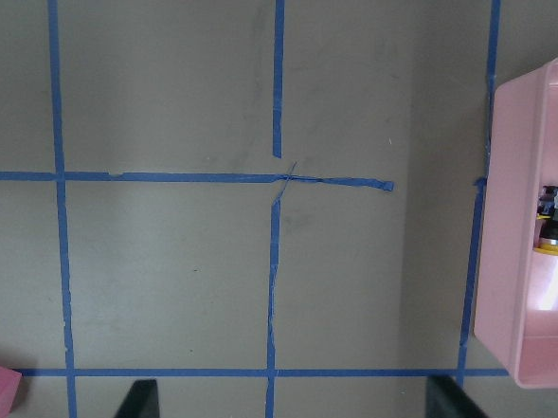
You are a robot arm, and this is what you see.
The gripper tips — how far from the pink bin at x=516, y=302 in cm? Round it.
37 cm
